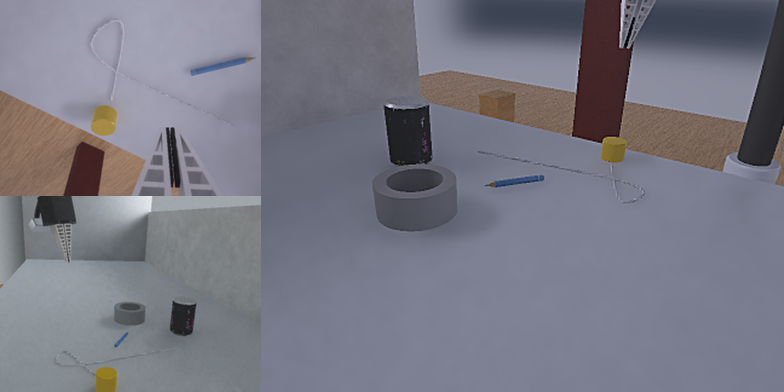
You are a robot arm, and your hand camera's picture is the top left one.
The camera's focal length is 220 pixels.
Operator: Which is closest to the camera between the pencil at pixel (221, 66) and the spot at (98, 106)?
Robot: the pencil at pixel (221, 66)
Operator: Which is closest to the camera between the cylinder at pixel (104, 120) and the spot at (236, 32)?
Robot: the spot at (236, 32)
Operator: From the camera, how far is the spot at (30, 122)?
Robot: 185.2 cm
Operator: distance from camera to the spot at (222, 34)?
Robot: 31.2 cm
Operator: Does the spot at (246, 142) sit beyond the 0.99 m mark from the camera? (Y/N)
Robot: N
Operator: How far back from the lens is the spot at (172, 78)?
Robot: 36.7 cm
